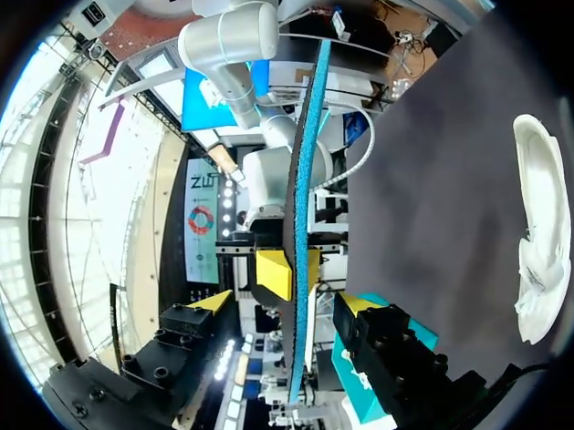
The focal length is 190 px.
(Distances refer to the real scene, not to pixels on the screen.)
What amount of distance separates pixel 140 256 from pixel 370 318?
559.8 cm

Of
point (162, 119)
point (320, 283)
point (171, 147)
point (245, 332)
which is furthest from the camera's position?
point (245, 332)

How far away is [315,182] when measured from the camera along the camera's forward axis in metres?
0.36

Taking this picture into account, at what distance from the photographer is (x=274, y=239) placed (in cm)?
19.6

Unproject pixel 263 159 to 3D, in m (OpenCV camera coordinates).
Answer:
(-0.043, -0.100, 0.338)

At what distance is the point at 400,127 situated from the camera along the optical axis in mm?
470

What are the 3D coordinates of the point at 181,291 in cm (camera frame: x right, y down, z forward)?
(-344.9, 246.0, 525.5)

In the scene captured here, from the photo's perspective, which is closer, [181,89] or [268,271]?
[268,271]

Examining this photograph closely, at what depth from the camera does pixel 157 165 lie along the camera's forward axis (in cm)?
451.9

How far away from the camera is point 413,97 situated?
373 mm

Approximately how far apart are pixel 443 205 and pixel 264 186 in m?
0.39

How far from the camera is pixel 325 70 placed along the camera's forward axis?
0.08 meters

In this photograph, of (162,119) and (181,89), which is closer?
(181,89)

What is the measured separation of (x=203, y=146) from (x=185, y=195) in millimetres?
1924

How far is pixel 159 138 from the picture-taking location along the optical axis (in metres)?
4.40

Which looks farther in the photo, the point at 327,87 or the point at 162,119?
the point at 162,119

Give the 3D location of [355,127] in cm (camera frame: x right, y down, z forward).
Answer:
(82.5, -106.8, 206.0)

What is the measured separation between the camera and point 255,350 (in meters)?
5.16

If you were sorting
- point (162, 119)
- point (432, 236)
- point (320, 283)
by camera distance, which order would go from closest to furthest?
point (432, 236)
point (320, 283)
point (162, 119)

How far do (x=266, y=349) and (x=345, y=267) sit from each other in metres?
4.77

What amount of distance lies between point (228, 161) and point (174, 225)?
103.23 inches

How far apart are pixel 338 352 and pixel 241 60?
94.1cm

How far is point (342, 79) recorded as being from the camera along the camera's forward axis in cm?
149.3
